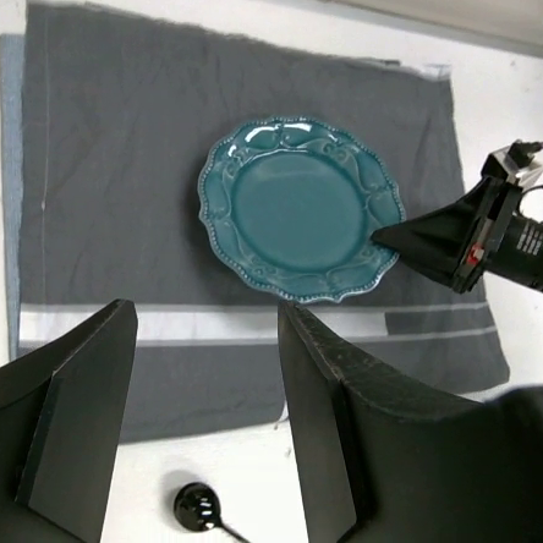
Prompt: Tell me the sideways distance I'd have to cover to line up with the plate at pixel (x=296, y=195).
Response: 8.3cm to the right

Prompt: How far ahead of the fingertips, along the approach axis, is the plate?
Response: approx. 27.9cm

